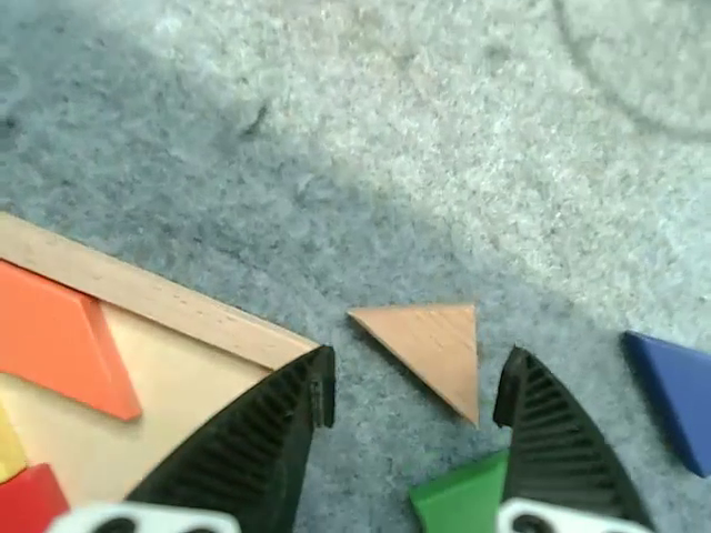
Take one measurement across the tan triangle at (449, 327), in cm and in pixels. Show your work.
True size ≈ 2.4 cm
Edge pixels: (411, 370), (471, 304)
Apparent size = √((471 - 411)² + (370 - 304)²) = 89 px
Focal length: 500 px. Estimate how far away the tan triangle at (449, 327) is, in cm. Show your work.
Distance = focal length × true size / apparent size = 500 × 2.4 / 89 = 13.5 cm
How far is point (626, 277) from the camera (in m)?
0.15
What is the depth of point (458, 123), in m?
0.14
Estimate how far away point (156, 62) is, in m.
0.14
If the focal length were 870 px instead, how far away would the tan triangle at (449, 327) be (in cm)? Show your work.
Distance = focal length × true size / apparent size = 870 × 2.4 / 89 = 23.5 cm
